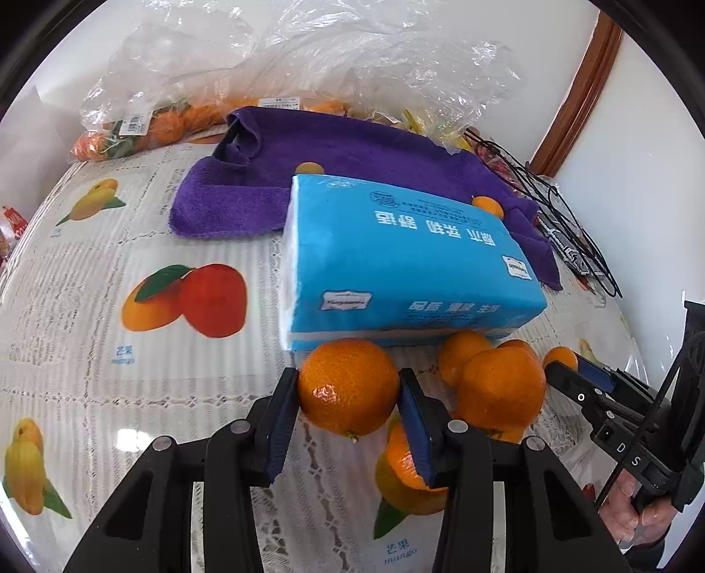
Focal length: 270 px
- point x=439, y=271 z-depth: 5 inches
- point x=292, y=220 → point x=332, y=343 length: 2 inches
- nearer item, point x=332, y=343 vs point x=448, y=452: Point x=448, y=452
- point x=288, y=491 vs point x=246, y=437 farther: Point x=288, y=491
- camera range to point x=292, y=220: 5 inches
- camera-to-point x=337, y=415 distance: 3 inches
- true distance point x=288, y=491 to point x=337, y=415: 2 inches
